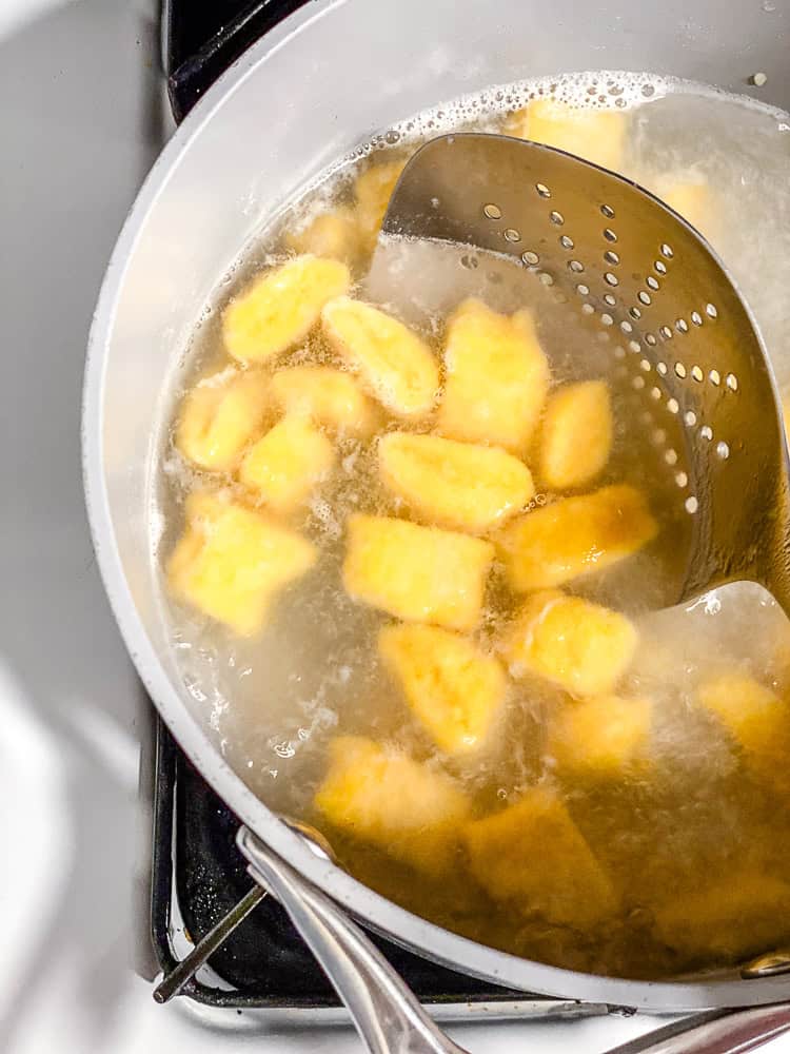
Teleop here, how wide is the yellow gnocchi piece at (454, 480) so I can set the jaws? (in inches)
Maybe 0.8in.
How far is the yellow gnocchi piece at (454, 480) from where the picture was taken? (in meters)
I'd estimate 0.362m.
